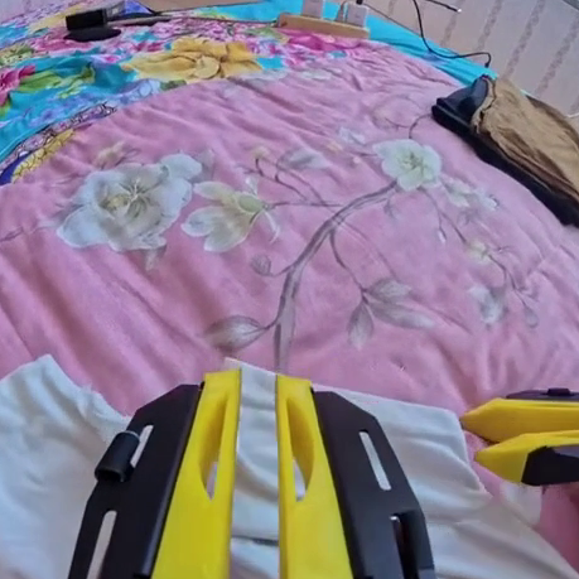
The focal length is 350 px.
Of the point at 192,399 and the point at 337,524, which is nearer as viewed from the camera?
the point at 337,524

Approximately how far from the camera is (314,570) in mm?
53

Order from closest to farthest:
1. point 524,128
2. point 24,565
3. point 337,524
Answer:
point 337,524 < point 24,565 < point 524,128

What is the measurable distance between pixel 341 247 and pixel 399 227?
0.214 ft

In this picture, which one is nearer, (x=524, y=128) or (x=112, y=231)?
(x=112, y=231)

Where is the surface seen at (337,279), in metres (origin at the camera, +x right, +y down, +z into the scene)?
(0.034, -0.008, 0.253)

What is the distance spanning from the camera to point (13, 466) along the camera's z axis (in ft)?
0.48

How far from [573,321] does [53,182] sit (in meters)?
0.51

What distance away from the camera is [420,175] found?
0.35 meters

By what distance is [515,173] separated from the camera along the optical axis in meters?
0.41

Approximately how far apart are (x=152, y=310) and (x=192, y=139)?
0.639 feet

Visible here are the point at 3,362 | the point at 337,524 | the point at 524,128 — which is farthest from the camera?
the point at 524,128

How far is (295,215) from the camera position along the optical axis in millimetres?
280

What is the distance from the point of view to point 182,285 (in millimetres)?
232

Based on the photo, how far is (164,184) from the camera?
28.0cm

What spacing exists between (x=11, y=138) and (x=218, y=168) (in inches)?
11.96

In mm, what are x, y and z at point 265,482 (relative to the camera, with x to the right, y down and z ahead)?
(-12, 103, 172)

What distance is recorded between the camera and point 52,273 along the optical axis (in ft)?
0.72

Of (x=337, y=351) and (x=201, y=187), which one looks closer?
(x=337, y=351)

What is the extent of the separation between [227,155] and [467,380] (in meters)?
0.27

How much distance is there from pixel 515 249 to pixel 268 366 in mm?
282

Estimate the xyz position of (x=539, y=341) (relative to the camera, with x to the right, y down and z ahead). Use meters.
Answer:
(0.213, 0.032, 0.260)

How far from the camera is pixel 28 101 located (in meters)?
0.41
